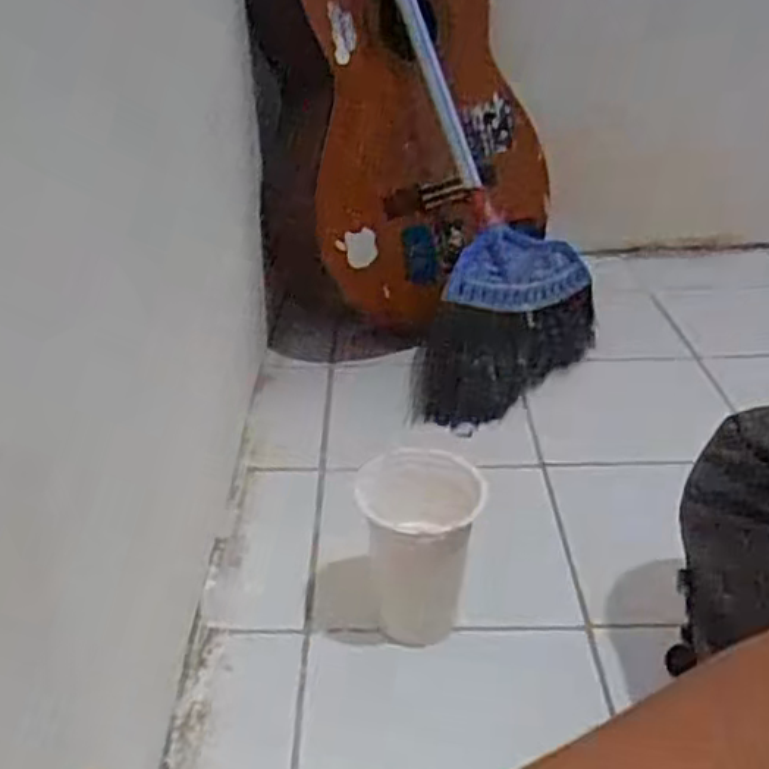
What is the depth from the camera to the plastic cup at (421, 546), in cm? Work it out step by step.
Edges: (438, 450), (390, 640)
Actual span parallel to the image plane ≈ 13.8 cm
Span in pixels = √((438 - 390)² + (640 - 450)²) = 196 px
Focal length ≈ 910 px
Distance from the camera = focal length · actual span / span in pixels = 910 · 13.8 / 196 = 64.1 cm
